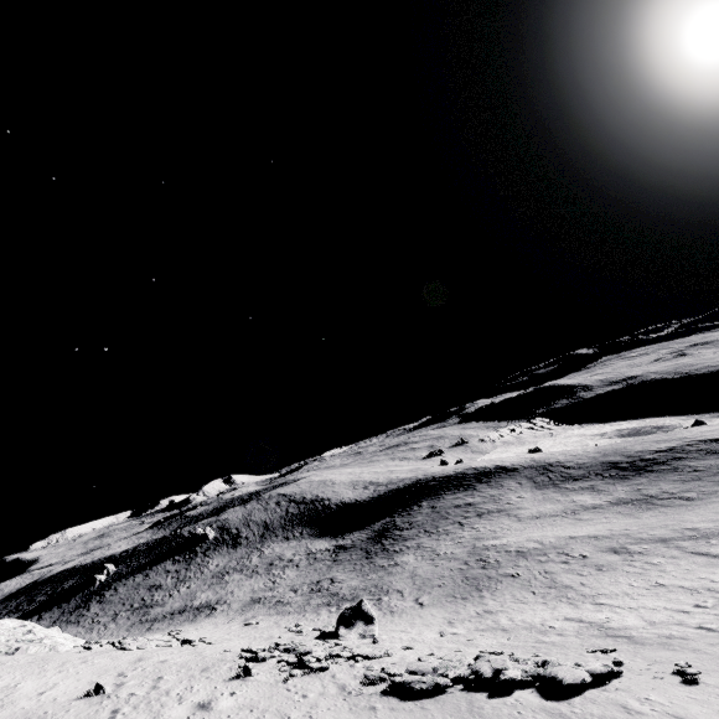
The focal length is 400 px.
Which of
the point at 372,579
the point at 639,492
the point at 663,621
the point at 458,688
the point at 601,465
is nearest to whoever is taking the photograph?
the point at 458,688

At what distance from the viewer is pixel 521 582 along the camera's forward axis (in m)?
31.6

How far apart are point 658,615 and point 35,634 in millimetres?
43657

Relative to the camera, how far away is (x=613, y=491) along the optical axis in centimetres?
5331

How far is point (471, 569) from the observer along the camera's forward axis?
37184 mm

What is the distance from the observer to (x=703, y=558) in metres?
26.8

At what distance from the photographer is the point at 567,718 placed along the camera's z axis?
11997mm

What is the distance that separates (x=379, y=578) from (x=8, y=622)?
33466 millimetres

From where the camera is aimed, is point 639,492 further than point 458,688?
Yes

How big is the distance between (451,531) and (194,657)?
37.8m

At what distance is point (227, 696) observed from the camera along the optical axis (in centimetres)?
1688

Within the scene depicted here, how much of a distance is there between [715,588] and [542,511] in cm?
3173

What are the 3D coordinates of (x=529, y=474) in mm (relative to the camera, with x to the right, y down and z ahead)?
(30967, 21412, 71363)

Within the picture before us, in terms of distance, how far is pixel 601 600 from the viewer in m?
25.1

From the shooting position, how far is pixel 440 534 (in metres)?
53.8

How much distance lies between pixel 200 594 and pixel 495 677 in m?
68.3

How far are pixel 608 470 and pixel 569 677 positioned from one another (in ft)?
190

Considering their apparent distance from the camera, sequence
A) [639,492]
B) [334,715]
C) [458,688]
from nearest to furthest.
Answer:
[334,715], [458,688], [639,492]

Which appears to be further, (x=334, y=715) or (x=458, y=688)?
(x=458, y=688)

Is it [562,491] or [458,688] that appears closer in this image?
[458,688]

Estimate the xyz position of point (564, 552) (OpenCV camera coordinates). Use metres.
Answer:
(18.47, 17.63, 35.23)

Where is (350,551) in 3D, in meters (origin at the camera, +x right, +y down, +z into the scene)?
(-1.47, 32.45, 65.42)

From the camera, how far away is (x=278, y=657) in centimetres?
2249
